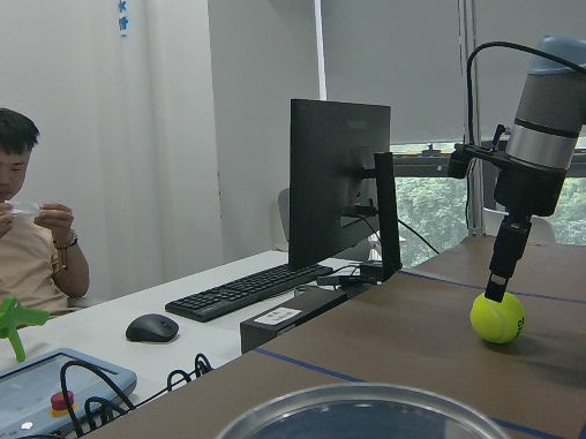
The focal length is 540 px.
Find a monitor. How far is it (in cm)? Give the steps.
Position in the image: (343, 179)
Endpoints: (344, 249), (347, 103)
Size in pixels = sqrt((347 - 344)**2 + (249 - 103)**2) = 146 px
Physical size ~ 31.3 cm
Depth = focal length * physical size / size in pixels = 540 * 31.3 / 146 = 115.8 cm
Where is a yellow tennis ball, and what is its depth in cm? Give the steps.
Position in the image: (496, 323)
Endpoints: (470, 317), (524, 317)
Size in pixels = 524 - 470 = 54 px
Physical size ~ 6.6 cm
Depth = focal length * physical size / size in pixels = 540 * 6.6 / 54 = 66.0 cm
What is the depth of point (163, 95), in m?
2.46
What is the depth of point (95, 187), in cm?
257.4
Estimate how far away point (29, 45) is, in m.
2.33
